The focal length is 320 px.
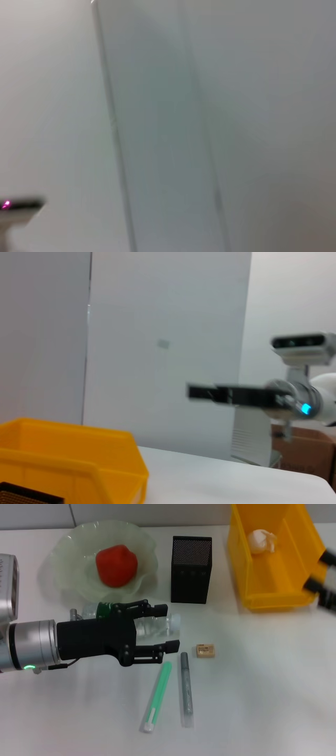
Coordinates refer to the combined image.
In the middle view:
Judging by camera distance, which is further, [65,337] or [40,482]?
[65,337]

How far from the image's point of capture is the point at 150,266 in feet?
2.63

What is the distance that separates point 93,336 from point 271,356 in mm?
1964

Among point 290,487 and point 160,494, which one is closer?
point 160,494

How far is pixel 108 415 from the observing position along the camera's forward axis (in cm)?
85.9

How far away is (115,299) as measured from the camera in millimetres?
819

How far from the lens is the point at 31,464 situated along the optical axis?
369mm

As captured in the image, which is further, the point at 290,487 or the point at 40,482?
the point at 290,487

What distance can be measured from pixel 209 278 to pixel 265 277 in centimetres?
182.6

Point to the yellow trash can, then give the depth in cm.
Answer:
(68, 462), 35.8 cm

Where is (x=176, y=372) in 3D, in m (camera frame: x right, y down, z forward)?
(0.030, -0.017, 0.831)

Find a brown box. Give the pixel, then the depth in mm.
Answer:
(307,454), 2405 mm

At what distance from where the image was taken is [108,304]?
32.35 inches

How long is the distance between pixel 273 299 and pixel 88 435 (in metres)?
2.27

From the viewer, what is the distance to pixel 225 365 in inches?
32.26

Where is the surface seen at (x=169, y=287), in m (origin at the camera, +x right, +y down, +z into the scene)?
(0.012, -0.232, 0.805)

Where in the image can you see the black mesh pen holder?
(25,497)

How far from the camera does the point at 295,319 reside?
245.5 centimetres

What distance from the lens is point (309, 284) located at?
2.40 meters

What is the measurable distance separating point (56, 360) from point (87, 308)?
0.19 m
